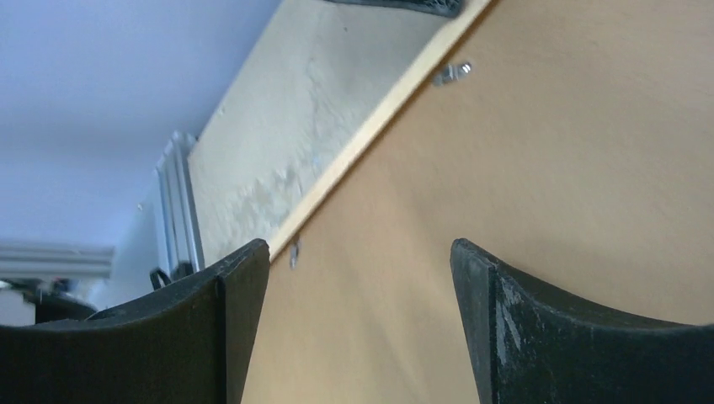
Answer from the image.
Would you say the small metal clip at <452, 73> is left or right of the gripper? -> Right
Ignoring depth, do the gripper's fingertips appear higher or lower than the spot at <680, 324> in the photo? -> Higher
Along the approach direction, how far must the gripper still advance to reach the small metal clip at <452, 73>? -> 0.112 m
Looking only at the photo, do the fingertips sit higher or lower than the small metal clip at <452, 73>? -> Lower
